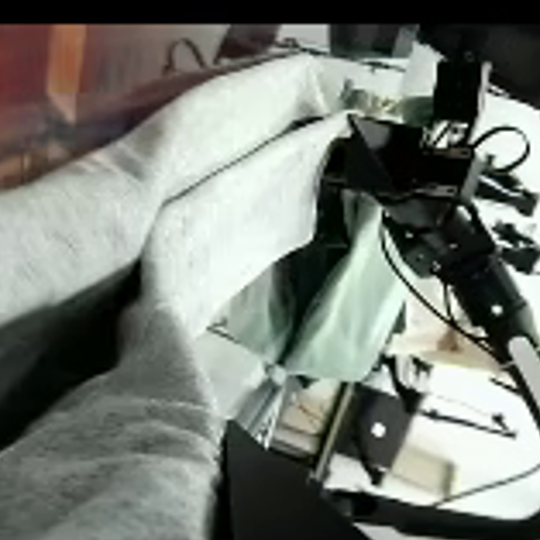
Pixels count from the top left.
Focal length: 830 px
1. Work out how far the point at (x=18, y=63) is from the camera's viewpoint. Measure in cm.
about 23.3 centimetres
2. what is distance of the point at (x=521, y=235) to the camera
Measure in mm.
about 2866 millimetres
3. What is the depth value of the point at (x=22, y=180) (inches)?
about 9.9 inches
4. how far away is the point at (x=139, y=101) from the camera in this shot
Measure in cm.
about 32.6 centimetres
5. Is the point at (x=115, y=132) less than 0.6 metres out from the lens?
yes
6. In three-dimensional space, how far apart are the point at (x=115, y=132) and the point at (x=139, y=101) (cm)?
about 2.0 centimetres
